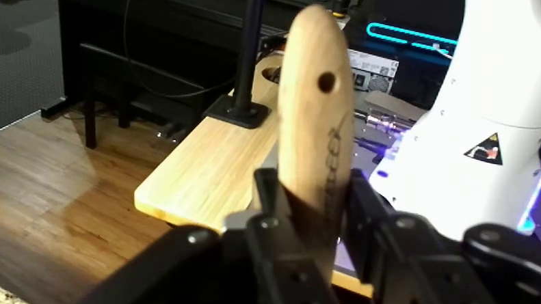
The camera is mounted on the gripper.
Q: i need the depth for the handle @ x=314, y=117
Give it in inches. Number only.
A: 6
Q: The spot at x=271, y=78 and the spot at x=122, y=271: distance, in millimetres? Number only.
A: 833
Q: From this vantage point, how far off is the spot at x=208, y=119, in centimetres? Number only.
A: 77
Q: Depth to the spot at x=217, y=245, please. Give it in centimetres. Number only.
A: 12
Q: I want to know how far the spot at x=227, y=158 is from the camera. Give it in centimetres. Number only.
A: 68
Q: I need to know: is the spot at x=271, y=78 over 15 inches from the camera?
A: yes
